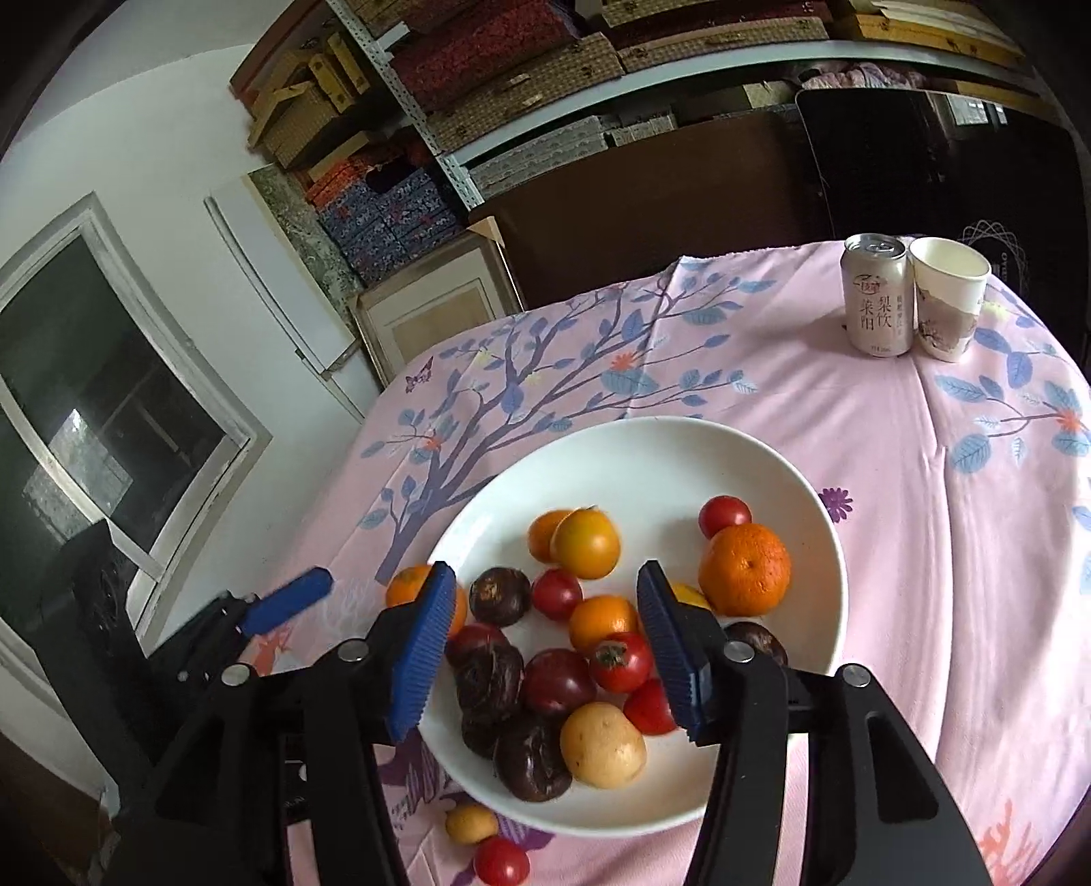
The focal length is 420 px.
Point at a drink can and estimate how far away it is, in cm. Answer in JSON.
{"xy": [877, 275], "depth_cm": 21.2}
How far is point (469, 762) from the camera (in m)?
0.18
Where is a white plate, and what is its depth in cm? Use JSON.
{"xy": [649, 471], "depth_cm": 27.8}
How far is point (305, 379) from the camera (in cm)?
125.5
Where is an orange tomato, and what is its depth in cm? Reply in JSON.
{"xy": [600, 617], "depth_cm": 19.7}
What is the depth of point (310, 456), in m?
1.27
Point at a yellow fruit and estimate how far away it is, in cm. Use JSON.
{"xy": [585, 546], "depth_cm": 20.8}
